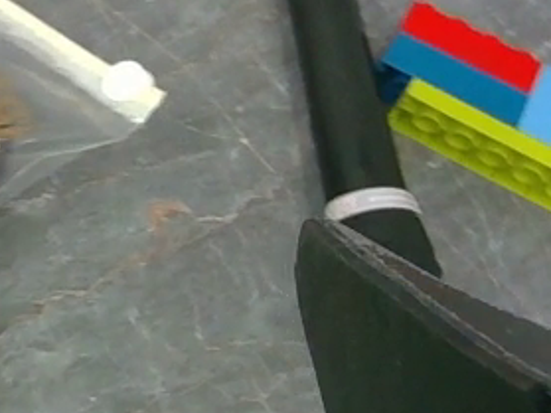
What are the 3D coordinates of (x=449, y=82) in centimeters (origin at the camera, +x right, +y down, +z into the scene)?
(7.4, -5.6, 40.6)

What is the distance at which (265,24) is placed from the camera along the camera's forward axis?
43.2cm

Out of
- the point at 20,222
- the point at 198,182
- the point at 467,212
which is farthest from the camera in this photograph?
the point at 467,212

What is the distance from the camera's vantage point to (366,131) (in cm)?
38.6

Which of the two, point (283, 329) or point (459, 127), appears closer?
point (283, 329)

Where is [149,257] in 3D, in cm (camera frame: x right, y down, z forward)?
(-5.6, 2.3, 37.7)

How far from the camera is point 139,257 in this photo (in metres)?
0.376

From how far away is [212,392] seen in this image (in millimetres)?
364

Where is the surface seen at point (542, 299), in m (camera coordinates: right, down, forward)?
(0.111, 0.039, 0.415)

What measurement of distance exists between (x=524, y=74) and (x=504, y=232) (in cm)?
7.1

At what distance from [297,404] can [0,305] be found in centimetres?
13.0

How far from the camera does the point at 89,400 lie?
351 millimetres

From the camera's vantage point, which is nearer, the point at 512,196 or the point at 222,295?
the point at 222,295

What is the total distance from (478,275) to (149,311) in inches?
5.79

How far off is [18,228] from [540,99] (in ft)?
0.778

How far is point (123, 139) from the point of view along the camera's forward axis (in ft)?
1.288

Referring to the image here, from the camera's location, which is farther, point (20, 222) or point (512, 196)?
point (512, 196)

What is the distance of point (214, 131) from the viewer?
40.6 centimetres

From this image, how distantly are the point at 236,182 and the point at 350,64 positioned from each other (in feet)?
0.242

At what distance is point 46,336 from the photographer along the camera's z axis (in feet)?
1.163

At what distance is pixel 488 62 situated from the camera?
1.357 ft

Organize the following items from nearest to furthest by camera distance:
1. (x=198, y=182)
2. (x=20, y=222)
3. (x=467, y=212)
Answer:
(x=20, y=222) < (x=198, y=182) < (x=467, y=212)

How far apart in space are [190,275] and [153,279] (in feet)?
0.054
